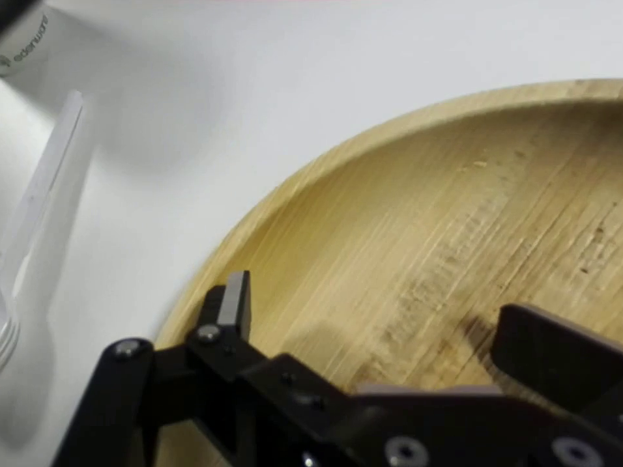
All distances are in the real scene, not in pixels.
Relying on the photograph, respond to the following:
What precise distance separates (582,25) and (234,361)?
204 millimetres

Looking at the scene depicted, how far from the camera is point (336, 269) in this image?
0.172m

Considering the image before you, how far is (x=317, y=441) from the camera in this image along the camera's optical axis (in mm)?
75

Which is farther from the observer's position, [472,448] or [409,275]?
[409,275]

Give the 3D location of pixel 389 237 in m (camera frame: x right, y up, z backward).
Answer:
(0.027, -0.001, -0.169)

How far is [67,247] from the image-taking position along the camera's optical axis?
9.35 inches

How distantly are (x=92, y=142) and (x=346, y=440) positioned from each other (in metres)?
0.230

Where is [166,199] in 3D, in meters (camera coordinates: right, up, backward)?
(-0.071, 0.017, -0.232)

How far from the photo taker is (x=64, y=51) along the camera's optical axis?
27.1 cm

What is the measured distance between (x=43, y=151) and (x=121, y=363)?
197mm

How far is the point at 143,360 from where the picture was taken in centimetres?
10.4

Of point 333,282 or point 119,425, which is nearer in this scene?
point 119,425

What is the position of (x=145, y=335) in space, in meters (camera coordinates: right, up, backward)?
(-0.076, -0.047, -0.216)

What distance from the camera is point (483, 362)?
6.18 inches

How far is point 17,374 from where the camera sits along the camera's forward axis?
0.226 metres

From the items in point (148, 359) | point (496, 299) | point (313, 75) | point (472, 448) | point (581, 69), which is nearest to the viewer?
point (472, 448)

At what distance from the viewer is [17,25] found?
0.270m

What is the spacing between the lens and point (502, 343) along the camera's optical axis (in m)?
0.148

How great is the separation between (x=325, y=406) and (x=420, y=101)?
0.166m

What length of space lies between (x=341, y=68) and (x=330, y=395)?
179mm

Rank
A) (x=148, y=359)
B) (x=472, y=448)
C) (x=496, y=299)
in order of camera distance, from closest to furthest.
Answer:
1. (x=472, y=448)
2. (x=148, y=359)
3. (x=496, y=299)

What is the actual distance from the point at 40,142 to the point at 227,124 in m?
0.111

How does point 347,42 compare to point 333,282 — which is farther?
point 347,42
